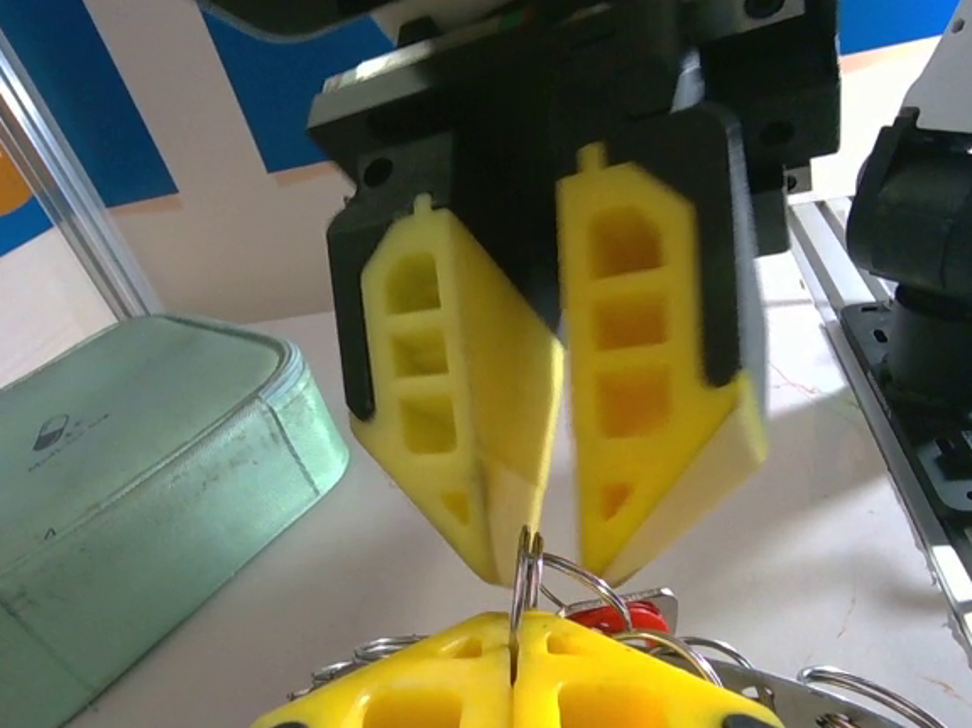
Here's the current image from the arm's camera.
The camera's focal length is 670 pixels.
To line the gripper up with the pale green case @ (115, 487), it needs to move 20.3 cm to the left.
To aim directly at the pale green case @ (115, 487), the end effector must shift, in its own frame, down.
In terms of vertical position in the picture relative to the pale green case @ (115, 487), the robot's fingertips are further down.
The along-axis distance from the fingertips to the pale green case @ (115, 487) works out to 21.6 cm.
